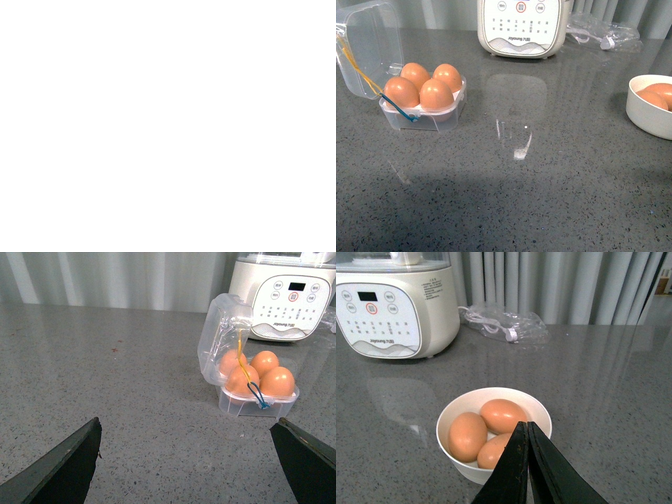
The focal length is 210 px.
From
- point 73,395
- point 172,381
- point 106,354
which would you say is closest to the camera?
point 73,395

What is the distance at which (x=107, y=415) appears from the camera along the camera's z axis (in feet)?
0.870

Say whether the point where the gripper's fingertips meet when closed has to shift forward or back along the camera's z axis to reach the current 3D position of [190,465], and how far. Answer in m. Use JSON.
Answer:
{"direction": "forward", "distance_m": 0.106}

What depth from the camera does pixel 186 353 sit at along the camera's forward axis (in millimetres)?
437

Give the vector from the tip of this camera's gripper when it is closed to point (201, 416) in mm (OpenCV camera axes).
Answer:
(35, 24, 169)

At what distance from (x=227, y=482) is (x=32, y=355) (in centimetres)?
40.5

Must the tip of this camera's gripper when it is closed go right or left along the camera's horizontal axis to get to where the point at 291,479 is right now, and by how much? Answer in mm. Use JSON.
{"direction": "right", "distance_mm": 44}

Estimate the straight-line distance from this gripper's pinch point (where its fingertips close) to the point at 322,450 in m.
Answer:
0.054

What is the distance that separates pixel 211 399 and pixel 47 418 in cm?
21.7

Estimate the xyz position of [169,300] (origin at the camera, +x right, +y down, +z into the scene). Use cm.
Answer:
(0.5, -27.5, 70.9)

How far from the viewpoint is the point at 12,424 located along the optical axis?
0.801 ft

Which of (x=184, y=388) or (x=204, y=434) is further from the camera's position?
(x=184, y=388)

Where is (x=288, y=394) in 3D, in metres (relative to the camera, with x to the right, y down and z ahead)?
(0.149, 0.016, 0.255)

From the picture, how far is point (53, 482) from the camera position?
0.213ft

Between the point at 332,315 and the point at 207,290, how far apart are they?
1.238 ft

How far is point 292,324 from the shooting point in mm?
461

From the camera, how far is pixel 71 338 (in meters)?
0.481

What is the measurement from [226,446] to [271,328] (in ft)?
1.158

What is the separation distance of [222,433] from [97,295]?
0.660 metres

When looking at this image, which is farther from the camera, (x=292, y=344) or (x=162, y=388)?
(x=292, y=344)

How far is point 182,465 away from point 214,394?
0.137m

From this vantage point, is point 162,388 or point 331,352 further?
point 331,352

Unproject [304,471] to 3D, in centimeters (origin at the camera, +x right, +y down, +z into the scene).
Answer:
(5.3, 3.5, 8.1)

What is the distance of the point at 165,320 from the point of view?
65.0 cm

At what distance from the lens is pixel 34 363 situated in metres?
0.371

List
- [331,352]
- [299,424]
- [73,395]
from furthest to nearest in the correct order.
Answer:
[331,352] > [73,395] > [299,424]

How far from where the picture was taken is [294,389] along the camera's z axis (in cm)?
26.3
